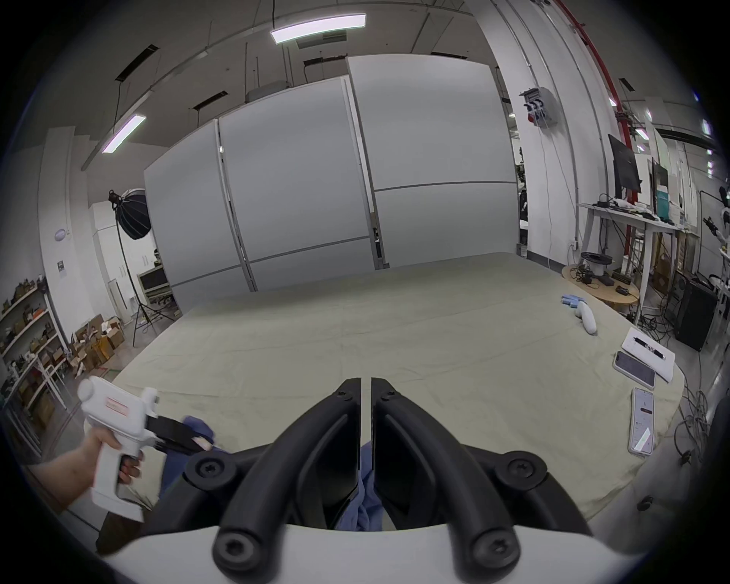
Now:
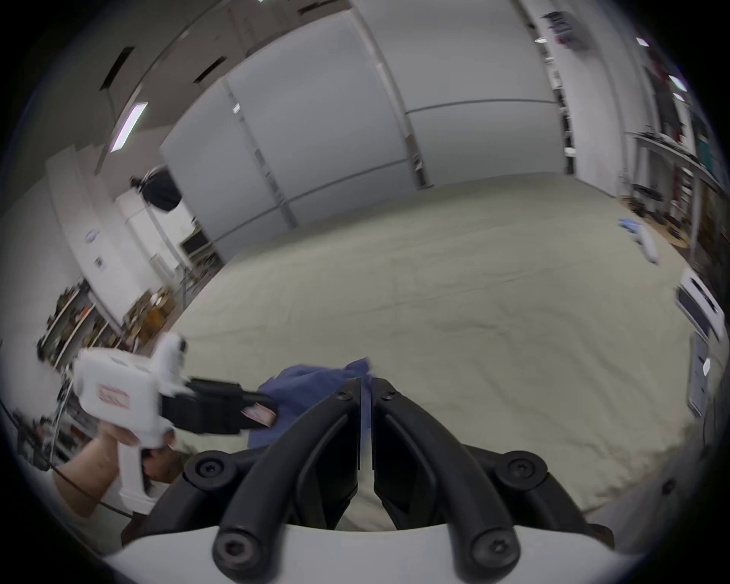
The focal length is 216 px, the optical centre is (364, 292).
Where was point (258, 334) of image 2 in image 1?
[210, 402]
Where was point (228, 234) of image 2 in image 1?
[188, 281]
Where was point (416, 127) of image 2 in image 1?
[380, 206]
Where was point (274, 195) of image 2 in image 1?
[239, 250]
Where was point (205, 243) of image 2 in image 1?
[163, 282]
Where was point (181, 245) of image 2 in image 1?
[140, 278]
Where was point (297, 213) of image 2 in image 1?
[257, 278]
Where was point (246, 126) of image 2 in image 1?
[225, 173]
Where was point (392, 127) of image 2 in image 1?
[358, 204]
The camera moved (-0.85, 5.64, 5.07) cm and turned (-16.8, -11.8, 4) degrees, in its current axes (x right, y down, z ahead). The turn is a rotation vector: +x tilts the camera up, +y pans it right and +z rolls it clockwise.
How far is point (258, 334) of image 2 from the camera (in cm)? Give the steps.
Same point in image 1: (210, 402)
Lens distortion: too large to triangulate
Estimated depth ~ 50.5 cm
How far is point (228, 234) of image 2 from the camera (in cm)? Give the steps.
Same point in image 1: (188, 281)
Lens distortion: too large to triangulate
Estimated depth ~ 169.8 cm
